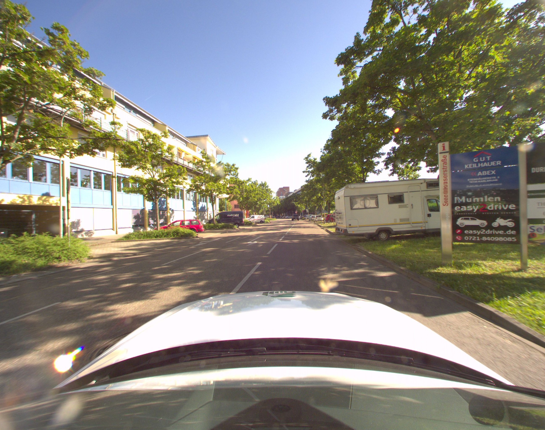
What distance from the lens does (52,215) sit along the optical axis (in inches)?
623

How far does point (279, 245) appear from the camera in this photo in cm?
1029

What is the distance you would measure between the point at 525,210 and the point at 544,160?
1.11 meters

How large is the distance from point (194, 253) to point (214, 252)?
94 cm

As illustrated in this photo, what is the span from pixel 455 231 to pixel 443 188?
1.13 meters

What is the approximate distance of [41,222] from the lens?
15.9 m

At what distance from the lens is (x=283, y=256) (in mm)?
7590

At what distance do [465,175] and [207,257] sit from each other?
860 centimetres

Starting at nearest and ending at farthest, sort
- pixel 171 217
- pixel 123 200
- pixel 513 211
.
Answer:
1. pixel 513 211
2. pixel 123 200
3. pixel 171 217

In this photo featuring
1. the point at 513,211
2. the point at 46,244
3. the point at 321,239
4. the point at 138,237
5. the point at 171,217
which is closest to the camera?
the point at 513,211

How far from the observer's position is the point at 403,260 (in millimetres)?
6066

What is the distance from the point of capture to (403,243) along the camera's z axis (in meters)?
8.67

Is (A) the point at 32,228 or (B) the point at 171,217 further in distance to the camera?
(B) the point at 171,217

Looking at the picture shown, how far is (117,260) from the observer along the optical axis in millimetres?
9068

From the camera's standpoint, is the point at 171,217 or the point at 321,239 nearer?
the point at 321,239

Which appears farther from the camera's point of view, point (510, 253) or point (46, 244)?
point (46, 244)

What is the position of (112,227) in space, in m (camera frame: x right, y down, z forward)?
(-15.80, 1.26, 19.65)

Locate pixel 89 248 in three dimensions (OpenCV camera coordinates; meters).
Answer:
(-8.27, 1.54, 9.04)

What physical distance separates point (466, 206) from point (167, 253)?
11371 mm

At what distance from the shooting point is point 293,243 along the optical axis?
36.7 ft

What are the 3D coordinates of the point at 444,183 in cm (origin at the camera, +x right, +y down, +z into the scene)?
(438, -79, 532)

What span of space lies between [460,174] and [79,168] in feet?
79.4

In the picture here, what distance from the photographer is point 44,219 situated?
15906 mm
